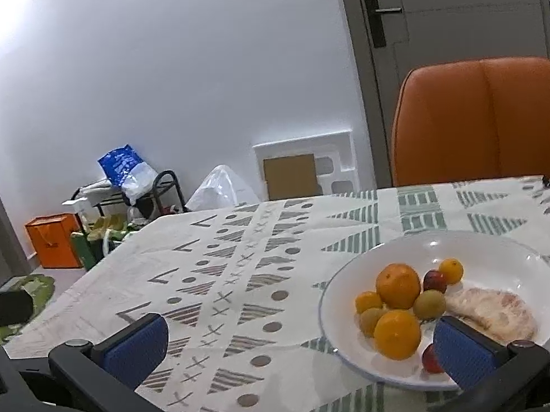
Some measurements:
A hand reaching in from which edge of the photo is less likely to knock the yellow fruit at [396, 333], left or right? Left.
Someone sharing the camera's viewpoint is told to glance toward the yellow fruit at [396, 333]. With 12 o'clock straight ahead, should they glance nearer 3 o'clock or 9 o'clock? 3 o'clock.
